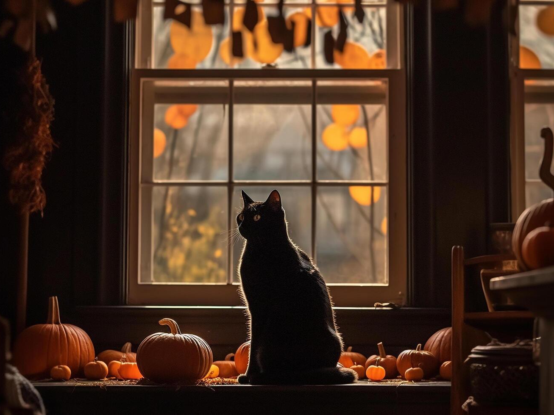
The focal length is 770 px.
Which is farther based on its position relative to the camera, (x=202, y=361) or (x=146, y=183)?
(x=146, y=183)

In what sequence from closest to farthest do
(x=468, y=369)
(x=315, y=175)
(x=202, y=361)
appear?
(x=468, y=369) → (x=202, y=361) → (x=315, y=175)

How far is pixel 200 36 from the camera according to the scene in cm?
358

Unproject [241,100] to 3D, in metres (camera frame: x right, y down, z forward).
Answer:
(-0.16, -0.50, 3.55)

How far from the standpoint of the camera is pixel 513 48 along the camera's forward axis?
3.48 meters

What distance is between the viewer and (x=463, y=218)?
11.0 feet

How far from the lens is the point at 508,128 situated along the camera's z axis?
337 cm

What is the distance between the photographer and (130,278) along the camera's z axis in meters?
3.48

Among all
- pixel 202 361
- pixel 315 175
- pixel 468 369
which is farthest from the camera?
pixel 315 175

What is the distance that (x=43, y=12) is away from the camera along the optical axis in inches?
71.2

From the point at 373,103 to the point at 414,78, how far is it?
228 mm

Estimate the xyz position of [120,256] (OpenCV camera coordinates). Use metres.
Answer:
(-0.69, 0.22, 3.41)

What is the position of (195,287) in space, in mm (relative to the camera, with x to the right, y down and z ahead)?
(-368, 363, 3487)

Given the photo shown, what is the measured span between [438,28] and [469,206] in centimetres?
80

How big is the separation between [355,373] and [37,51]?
78.3 inches

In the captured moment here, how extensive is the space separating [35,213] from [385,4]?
185 cm

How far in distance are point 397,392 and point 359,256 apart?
2.75 feet

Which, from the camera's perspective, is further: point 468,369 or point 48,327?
point 48,327

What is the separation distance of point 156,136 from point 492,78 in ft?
5.05

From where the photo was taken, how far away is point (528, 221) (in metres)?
1.92

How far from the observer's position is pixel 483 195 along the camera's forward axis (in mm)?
3343

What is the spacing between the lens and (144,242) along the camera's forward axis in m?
3.52

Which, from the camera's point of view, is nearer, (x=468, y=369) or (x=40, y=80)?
(x=468, y=369)
